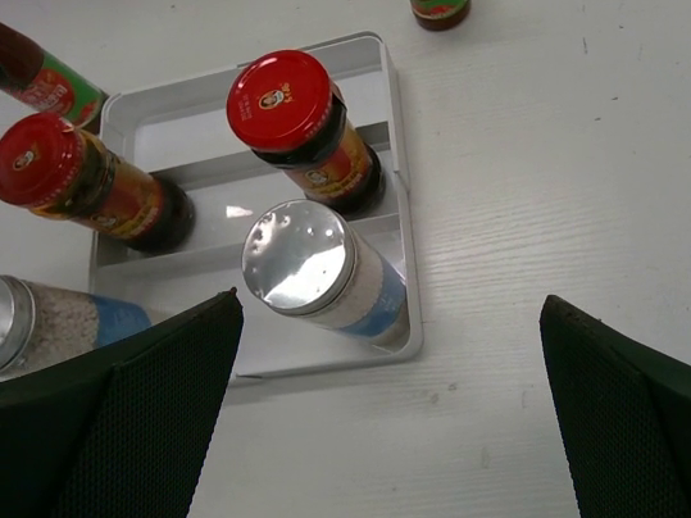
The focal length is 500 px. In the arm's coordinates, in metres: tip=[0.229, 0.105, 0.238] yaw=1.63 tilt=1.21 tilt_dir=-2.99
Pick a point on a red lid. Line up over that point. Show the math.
Red lid: pixel (277, 108)
Going straight down, the gripper lands at: (475, 369)
Gap right in the image ≈ -0.093 m
Gap up in the image ≈ 0.136 m
Image right, in the arm's axes = (cos(yaw), sin(yaw)) = (cos(1.63), sin(1.63)) = (-0.059, 0.998)
Image up, in the arm's axes = (-sin(yaw), cos(yaw)) = (-0.998, -0.059)
Move = gap right × image right + gap up × image up = -0.093 × (-0.059, 0.998) + 0.136 × (-0.998, -0.059) = (-0.130, -0.101) m
Target = tip + move = (0.229, 0.105) + (-0.130, -0.101) = (0.099, 0.004) m
Length of the move = √((-0.130)² + (-0.101)²) = 0.165 m
Lined up before moving (within 0.02 m)? 0.165 ≥ 0.02, so no
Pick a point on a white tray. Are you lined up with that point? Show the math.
White tray: pixel (169, 128)
Going straight down, the gripper lands at: (475, 369)
Gap right in the image ≈ -0.284 m
Gap up in the image ≈ 0.226 m
Image right, in the arm's axes = (cos(yaw), sin(yaw)) = (cos(1.63), sin(1.63)) = (-0.059, 0.998)
Image up, in the arm's axes = (-sin(yaw), cos(yaw)) = (-0.998, -0.059)
Move = gap right × image right + gap up × image up = -0.284 × (-0.059, 0.998) + 0.226 × (-0.998, -0.059) = (-0.209, -0.297) m
Target = tip + move = (0.229, 0.105) + (-0.209, -0.297) = (0.020, -0.192) m
Length of the move = √((-0.209)² + (-0.297)²) = 0.363 m
Lined up (within 0.02 m)? 0.363 ≥ 0.02, so no
